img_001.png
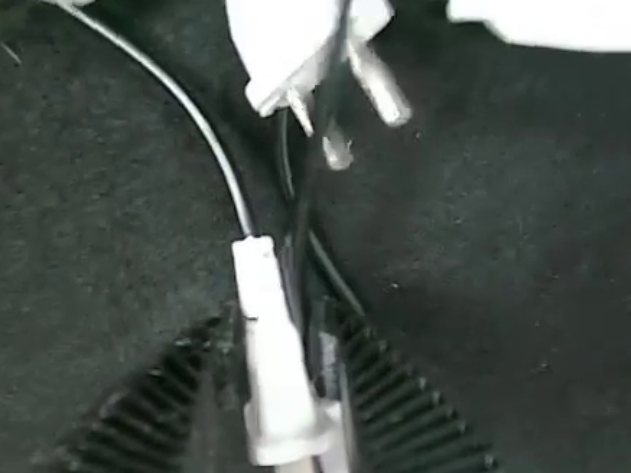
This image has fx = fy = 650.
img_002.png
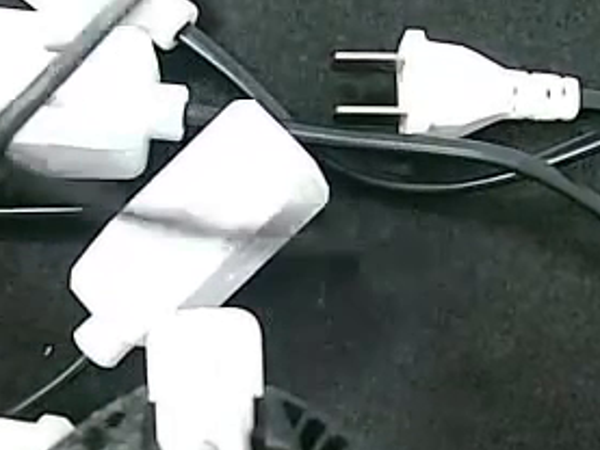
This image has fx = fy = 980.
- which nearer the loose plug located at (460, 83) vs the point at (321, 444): the point at (321, 444)
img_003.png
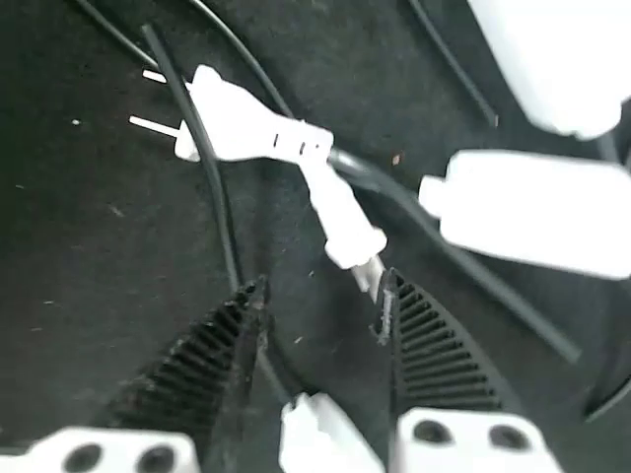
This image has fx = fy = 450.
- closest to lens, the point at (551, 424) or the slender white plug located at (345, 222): the slender white plug located at (345, 222)
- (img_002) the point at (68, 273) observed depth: 20.3 cm
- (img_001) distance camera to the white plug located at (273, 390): 12.0 cm
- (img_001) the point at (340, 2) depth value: 10.7 cm
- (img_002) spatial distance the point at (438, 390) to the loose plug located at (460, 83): 6.2 cm
